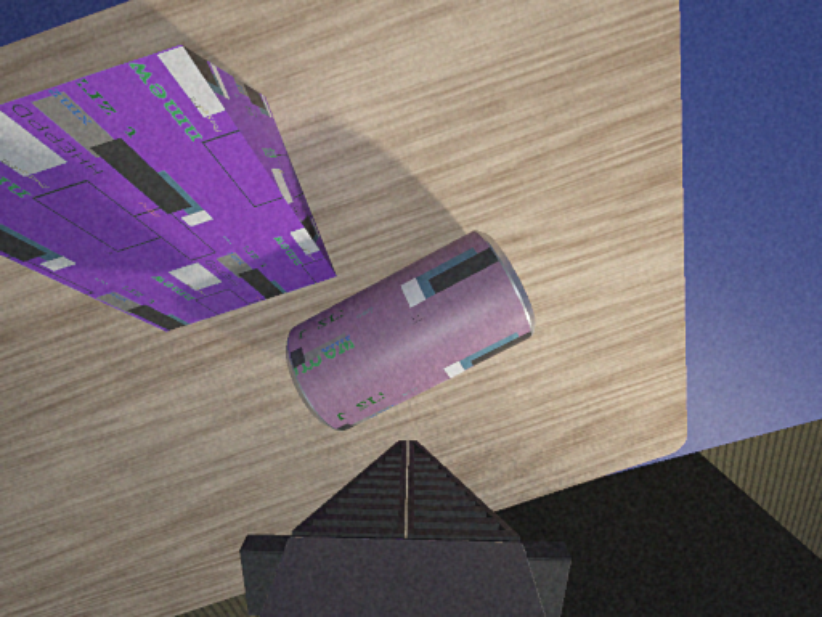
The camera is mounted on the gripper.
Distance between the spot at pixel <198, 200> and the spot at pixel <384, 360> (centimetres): 10.4 cm
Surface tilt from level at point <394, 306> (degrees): 52°
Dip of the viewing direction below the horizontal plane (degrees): 67°
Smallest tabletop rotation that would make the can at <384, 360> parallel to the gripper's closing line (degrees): 29°
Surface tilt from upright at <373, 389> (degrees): 83°
